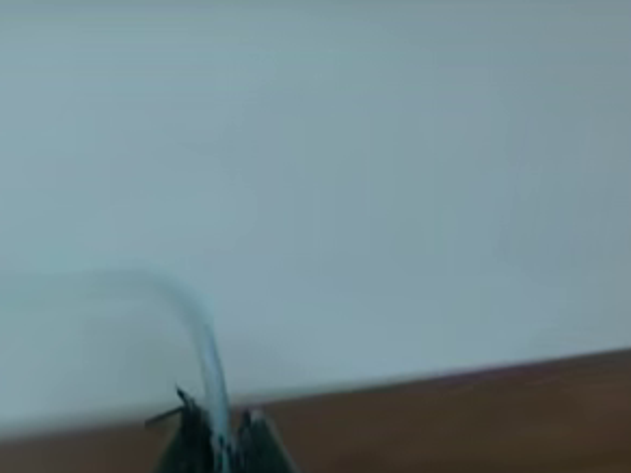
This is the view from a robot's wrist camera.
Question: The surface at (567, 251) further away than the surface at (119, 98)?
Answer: yes

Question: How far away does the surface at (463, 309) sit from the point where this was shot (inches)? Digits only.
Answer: 23.6

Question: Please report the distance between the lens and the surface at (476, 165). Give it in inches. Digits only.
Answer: 20.9

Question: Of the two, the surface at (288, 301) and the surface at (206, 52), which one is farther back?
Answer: surface at (288, 301)

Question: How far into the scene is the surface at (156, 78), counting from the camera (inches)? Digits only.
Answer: 16.2

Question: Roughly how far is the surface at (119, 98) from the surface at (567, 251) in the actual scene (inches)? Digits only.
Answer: 15.1

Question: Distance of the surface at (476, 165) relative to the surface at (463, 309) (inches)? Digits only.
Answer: 5.2

